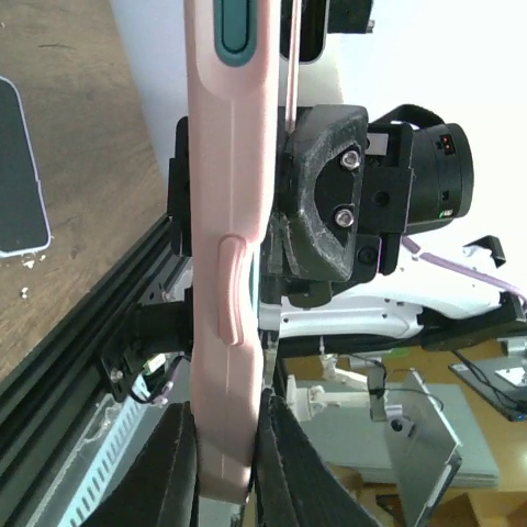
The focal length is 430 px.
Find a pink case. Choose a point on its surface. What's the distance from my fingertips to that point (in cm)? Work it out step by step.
Where the fingertips would meet: at (224, 424), depth: about 9.5 cm
Pink case: at (233, 101), depth: about 6.4 cm
Forward = object depth - fingertip depth = 6.4 - 9.5 = -3.1 cm
Right of the fingertips: about 0.1 cm
Down from the fingertips: about -6.0 cm
Total distance = sqrt(forward^2 + right^2 + down^2) = sqrt((-3.1)^2 + 0.1^2 + (-6.0)^2) = 6.8 cm
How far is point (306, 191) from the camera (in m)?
0.11
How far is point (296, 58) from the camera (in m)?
0.16
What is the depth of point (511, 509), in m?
3.23
